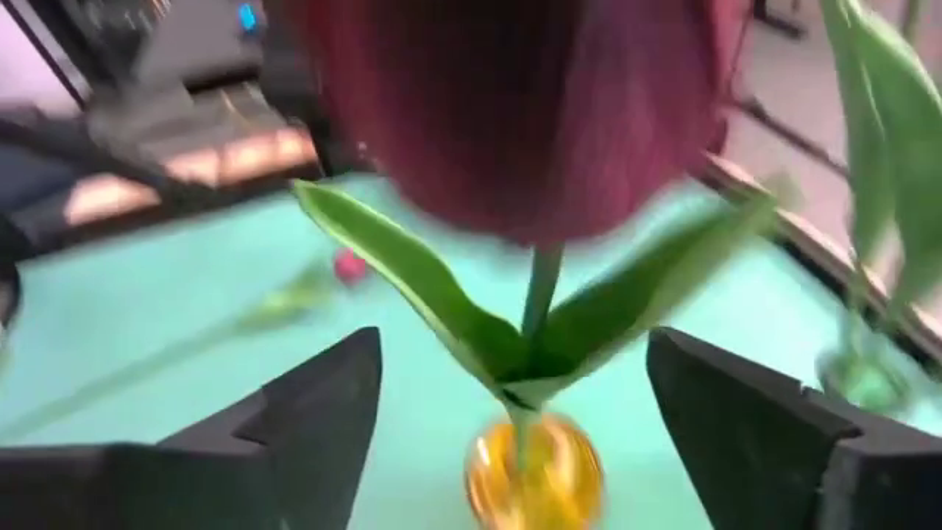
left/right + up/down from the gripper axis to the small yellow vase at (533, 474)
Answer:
0.015 metres to the right and 0.123 metres down
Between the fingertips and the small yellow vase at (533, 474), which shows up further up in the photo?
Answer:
the fingertips
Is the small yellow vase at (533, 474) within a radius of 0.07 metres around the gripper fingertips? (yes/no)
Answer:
no
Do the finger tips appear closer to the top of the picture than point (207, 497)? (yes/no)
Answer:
yes
